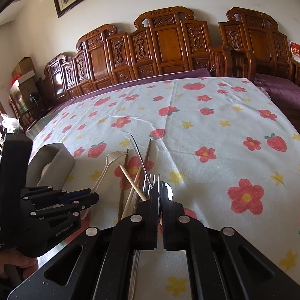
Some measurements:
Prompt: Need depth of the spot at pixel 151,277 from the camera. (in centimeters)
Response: Close to 11.2 cm.

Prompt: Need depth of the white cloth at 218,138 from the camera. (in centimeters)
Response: Close to 24.1 cm.

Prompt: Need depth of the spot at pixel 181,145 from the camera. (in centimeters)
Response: Close to 25.2 cm.

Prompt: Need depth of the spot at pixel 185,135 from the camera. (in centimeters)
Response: Close to 27.1 cm.

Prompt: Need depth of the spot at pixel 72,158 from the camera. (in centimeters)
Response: Close to 29.0 cm.

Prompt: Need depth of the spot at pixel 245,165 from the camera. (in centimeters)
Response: Close to 18.3 cm.

